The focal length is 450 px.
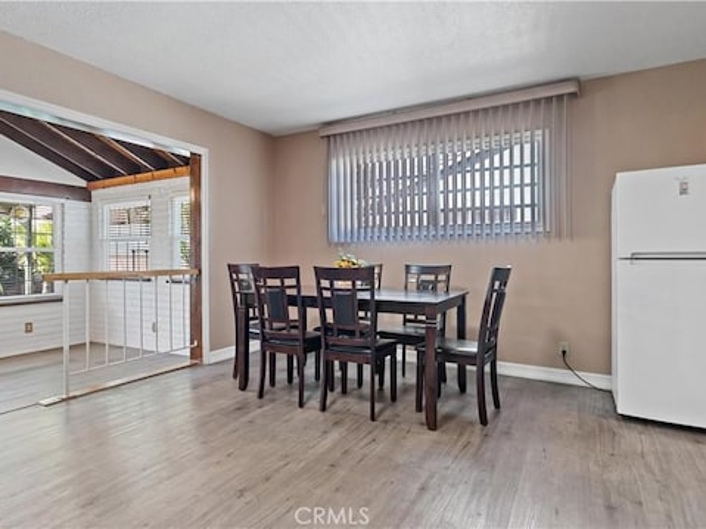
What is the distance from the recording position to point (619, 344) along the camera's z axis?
313cm

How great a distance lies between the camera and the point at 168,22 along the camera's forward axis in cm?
282

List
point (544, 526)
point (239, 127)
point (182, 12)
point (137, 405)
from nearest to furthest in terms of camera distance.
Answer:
point (544, 526)
point (182, 12)
point (137, 405)
point (239, 127)

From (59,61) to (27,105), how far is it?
450mm

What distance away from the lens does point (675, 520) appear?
1965mm

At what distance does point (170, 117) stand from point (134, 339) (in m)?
2.95

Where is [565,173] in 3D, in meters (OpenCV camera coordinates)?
(1.81, -0.78, 4.06)

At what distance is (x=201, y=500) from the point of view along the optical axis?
197 cm

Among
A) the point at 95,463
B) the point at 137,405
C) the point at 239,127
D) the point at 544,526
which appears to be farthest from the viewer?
the point at 239,127

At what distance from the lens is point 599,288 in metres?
3.98

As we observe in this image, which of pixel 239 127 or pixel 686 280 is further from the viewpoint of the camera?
pixel 239 127

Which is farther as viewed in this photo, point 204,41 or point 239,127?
point 239,127

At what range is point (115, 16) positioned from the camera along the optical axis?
8.94 ft

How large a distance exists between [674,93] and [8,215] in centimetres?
688

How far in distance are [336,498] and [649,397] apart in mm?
2182

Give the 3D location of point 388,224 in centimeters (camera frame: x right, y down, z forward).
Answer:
(36, -42, 480)

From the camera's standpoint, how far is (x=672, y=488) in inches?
88.2

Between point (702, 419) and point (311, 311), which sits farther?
point (311, 311)

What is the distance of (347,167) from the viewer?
504cm

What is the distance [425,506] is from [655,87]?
3675mm

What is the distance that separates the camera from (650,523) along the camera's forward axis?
1.94m

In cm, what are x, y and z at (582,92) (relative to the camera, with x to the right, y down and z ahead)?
(193, -146, 401)

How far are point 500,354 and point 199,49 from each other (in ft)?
11.9
